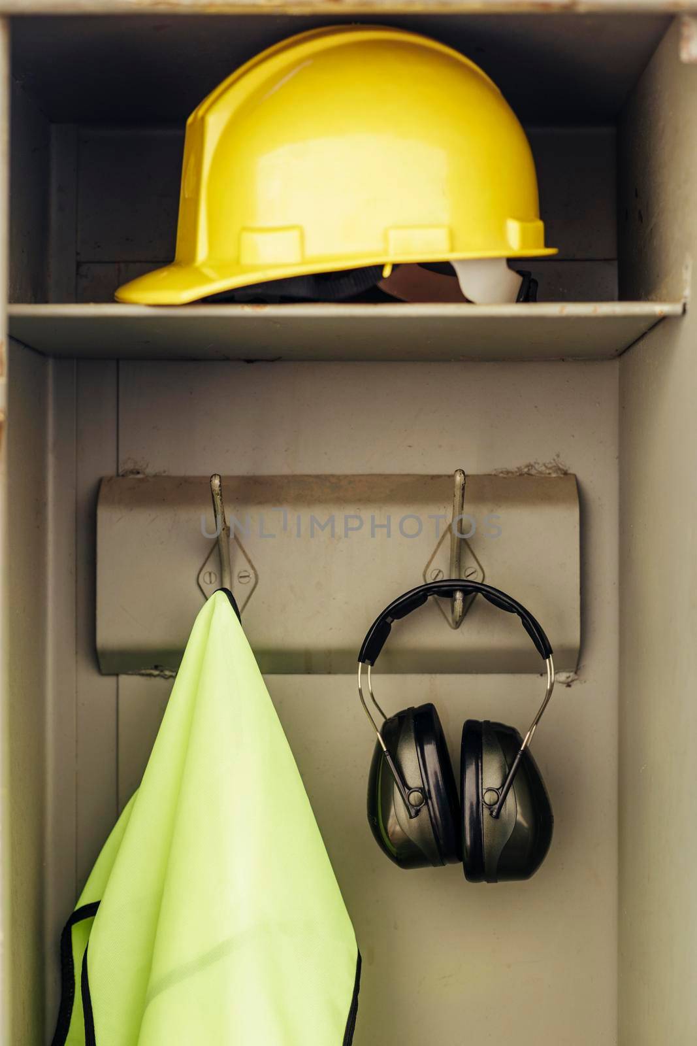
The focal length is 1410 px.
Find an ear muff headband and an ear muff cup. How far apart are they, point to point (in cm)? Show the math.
Ear muff headband: at (411, 606), depth ≈ 98.5 cm
Ear muff cup: at (472, 801), depth ≈ 93.1 cm
Difference across the image ≈ 13.2 cm
Depth difference = 98.5 - 93.1 = 5.4 cm
Distance = sqrt(difference across the image^2 + depth difference^2) = sqrt(13.2^2 + 5.4^2) = 14.3 cm
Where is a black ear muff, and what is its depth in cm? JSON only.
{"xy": [428, 777], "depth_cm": 94.4}
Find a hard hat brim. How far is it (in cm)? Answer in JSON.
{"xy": [247, 275], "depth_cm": 87.3}
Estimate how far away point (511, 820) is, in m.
0.937
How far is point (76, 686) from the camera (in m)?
1.071
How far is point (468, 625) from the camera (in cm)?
104.1
